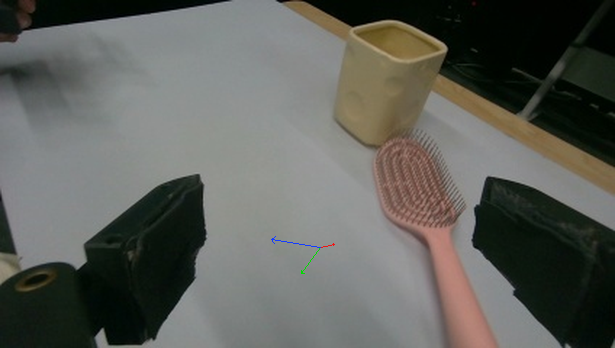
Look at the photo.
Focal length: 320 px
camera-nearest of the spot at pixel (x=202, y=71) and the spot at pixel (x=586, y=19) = The spot at pixel (x=202, y=71).
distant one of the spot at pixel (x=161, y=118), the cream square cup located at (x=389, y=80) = The spot at pixel (x=161, y=118).
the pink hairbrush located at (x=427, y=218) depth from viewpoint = 0.278 meters.
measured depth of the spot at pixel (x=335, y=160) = 0.342 meters.
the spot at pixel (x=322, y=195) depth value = 0.306 meters.
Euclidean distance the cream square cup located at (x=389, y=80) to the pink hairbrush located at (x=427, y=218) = 0.131 meters.
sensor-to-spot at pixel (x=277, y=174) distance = 0.318 meters.
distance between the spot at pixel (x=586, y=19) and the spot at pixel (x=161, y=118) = 1.708 meters.
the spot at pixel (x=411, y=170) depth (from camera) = 0.323 meters.
